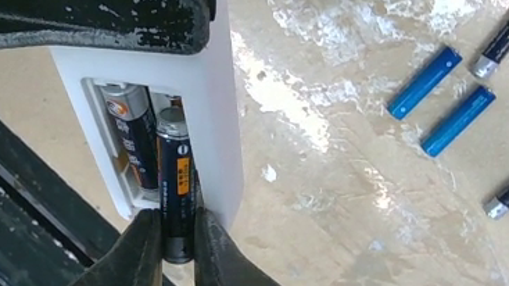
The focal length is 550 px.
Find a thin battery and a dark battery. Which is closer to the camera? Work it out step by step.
Thin battery: at (448, 57), depth ≈ 26.5 cm
Dark battery: at (128, 104), depth ≈ 12.4 cm
Depths: 12.4 < 26.5
Closer to the camera: dark battery
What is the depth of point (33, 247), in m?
0.39
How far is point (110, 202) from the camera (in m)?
0.36
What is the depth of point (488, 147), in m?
0.28
